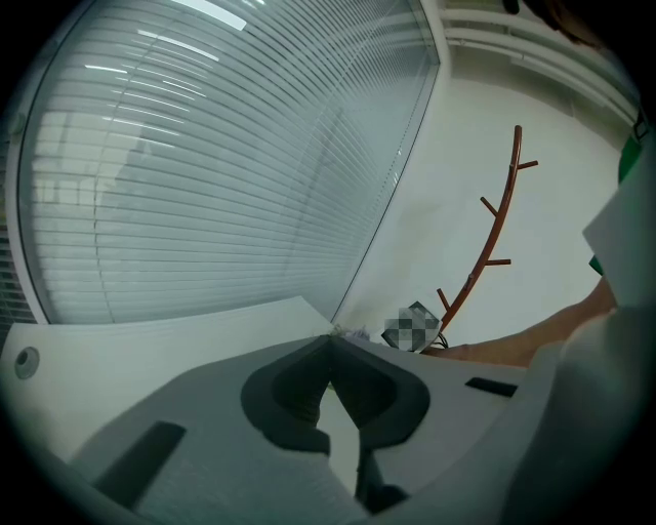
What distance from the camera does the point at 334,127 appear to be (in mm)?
326

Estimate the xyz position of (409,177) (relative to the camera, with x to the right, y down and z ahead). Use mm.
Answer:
(419, -431, 685)

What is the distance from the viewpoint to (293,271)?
0.479 meters

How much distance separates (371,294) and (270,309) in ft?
1.898

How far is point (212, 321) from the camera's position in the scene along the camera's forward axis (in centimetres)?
28.7

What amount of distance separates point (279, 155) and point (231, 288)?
32.5 cm

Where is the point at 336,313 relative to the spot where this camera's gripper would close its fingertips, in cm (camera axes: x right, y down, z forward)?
(4.6, 26.1, 79.9)

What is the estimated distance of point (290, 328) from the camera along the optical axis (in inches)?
15.01

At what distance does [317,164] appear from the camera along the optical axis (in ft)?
1.159

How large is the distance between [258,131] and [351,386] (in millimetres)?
378

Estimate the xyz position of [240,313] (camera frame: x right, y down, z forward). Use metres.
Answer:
(-0.222, 0.132, 0.351)

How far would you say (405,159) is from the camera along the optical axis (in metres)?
0.669

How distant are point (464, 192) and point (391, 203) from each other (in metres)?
0.387

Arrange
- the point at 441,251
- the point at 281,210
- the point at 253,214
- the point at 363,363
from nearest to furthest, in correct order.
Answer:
1. the point at 363,363
2. the point at 253,214
3. the point at 281,210
4. the point at 441,251

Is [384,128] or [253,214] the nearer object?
[253,214]

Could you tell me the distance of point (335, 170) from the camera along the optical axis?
1.324 feet

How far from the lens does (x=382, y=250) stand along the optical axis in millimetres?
780

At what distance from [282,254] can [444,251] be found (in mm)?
731

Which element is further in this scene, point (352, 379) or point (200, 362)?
point (200, 362)

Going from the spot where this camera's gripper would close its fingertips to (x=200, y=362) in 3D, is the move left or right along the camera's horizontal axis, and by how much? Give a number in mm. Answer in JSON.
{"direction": "left", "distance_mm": 232}

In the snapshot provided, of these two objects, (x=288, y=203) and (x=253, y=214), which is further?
(x=288, y=203)

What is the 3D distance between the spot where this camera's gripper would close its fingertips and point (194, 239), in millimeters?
304

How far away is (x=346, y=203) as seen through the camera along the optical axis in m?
0.511

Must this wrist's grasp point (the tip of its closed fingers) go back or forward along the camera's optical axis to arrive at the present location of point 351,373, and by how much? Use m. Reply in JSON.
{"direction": "back", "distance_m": 0.035}

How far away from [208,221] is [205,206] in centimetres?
3.0

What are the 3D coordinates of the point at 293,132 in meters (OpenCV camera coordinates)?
(-0.073, -0.275, 0.270)

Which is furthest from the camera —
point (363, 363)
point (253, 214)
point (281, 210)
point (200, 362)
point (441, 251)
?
point (441, 251)
